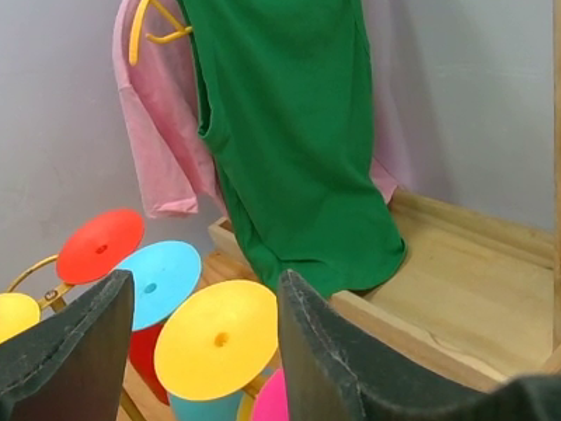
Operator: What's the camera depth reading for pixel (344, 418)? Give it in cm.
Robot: 7.1 cm
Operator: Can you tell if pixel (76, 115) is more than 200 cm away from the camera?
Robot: no
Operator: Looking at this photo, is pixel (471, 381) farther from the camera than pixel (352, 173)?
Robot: no
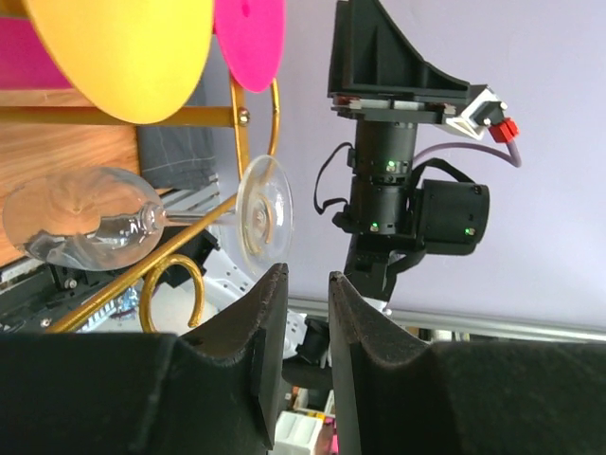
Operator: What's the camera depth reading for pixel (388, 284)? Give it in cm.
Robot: 39.1 cm
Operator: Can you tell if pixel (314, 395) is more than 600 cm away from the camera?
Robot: no
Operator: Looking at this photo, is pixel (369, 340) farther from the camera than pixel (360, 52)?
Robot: no
